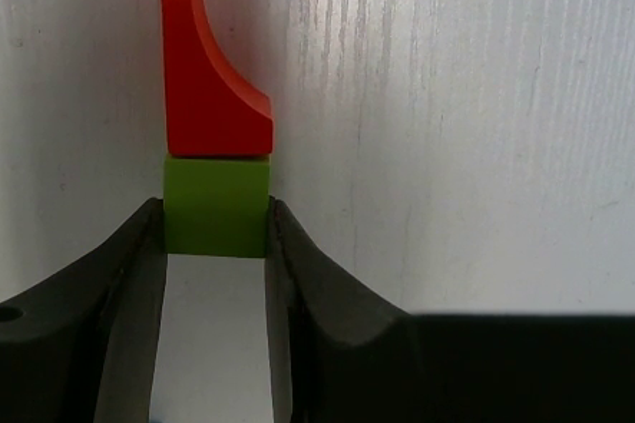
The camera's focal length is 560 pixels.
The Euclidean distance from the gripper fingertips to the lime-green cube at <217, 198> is 0.017 m.
